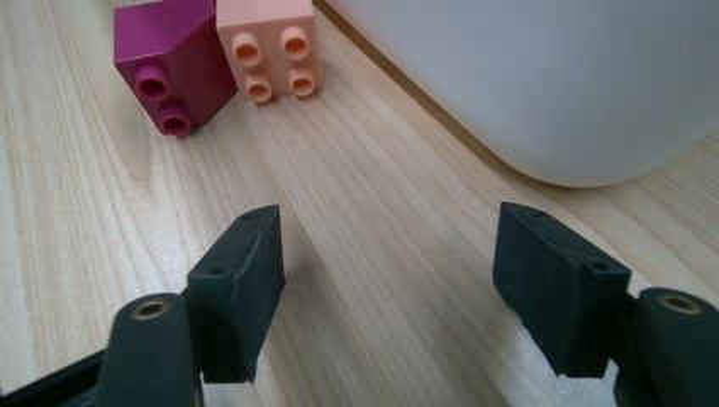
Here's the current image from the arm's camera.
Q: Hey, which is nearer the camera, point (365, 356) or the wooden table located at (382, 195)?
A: Point (365, 356) is closer to the camera.
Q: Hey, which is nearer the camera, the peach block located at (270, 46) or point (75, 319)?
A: Point (75, 319) is closer to the camera.
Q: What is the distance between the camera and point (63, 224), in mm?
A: That's 116 millimetres.
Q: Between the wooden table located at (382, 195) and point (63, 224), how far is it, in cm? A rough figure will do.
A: Roughly 10 centimetres.
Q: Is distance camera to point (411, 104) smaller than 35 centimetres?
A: Yes
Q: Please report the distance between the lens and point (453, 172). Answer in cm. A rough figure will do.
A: Its depth is about 13 centimetres.
